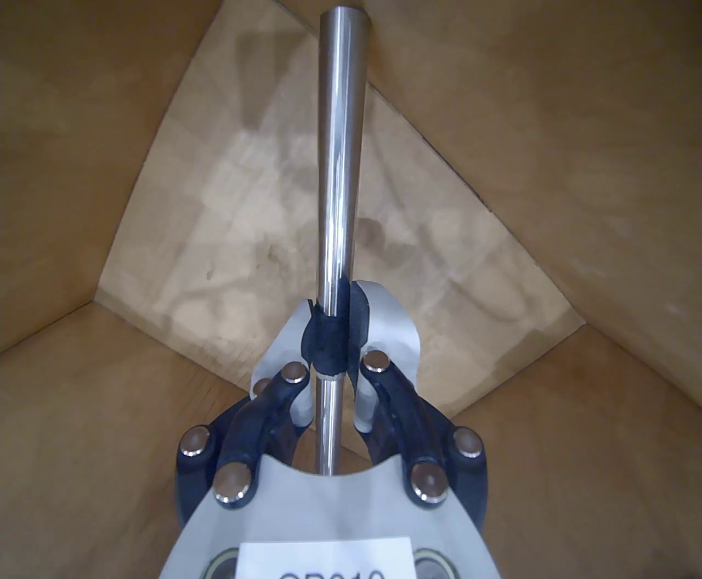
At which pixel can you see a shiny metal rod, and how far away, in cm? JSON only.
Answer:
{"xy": [339, 164], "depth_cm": 9.2}

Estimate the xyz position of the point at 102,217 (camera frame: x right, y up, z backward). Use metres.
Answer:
(-0.142, 0.041, -0.153)

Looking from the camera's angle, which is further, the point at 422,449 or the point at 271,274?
the point at 271,274

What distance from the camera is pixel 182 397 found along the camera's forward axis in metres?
0.188

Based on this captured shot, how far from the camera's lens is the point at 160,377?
0.188m

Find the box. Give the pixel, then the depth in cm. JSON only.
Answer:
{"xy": [164, 219], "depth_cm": 15.5}

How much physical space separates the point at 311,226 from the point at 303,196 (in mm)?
17

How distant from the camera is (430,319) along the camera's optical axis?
17.8 cm

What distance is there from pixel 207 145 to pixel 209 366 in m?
0.152

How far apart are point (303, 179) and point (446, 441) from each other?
0.133 metres

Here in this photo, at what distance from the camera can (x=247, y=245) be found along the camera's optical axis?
0.526 ft

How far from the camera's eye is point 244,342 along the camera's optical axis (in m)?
0.192

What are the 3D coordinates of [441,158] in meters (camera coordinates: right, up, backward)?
(0.054, 0.068, -0.138)

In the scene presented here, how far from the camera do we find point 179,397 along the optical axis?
187 millimetres

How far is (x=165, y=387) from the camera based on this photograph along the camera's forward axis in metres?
0.185

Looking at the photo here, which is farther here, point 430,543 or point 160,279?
point 160,279

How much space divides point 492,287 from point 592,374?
0.086m

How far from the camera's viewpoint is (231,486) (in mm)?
55

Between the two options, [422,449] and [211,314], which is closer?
[422,449]
